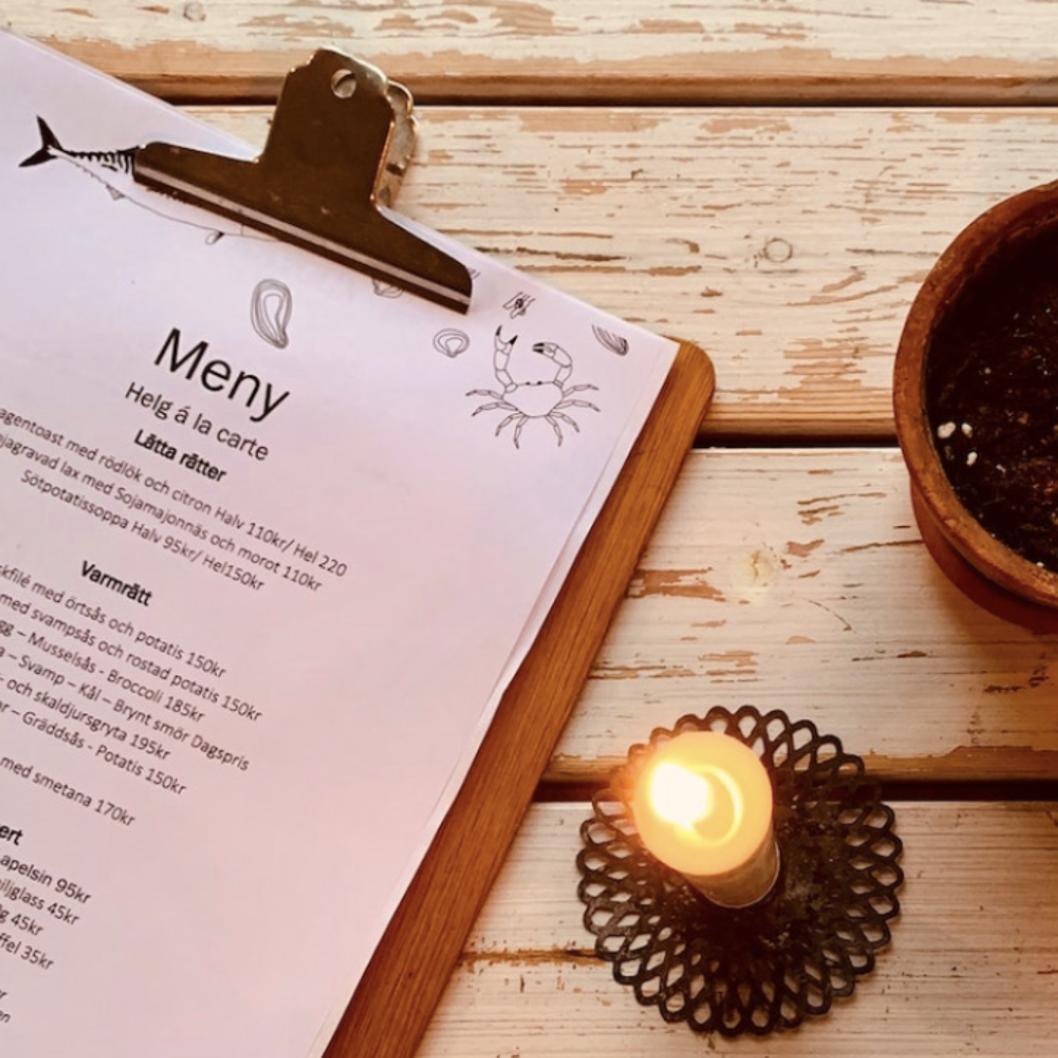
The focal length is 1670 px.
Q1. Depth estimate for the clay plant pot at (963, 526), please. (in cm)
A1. 40.3

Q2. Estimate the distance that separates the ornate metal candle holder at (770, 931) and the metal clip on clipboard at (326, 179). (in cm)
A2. 24.2

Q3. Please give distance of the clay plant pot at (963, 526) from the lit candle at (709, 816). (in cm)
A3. 9.3

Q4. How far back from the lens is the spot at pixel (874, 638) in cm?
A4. 46.9

